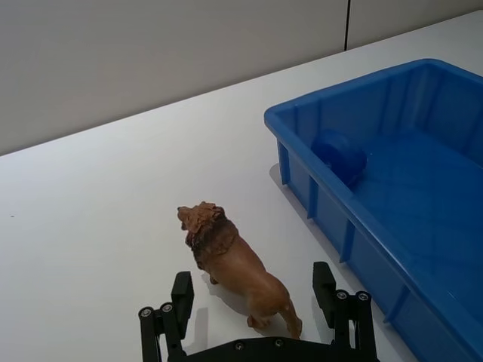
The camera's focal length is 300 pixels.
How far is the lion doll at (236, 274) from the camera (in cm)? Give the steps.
Actual size ≈ 2.5 cm
Opposite edges: (222, 286), (258, 257)
Apparent size = sqrt((258 - 222)^2 + (286 - 257)^2) = 46 px
Depth = focal length * actual size / apparent size = 300 * 2.5 / 46 = 16.3 cm
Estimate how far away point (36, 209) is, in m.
0.292
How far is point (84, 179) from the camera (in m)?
0.319
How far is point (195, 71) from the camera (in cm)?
42.0
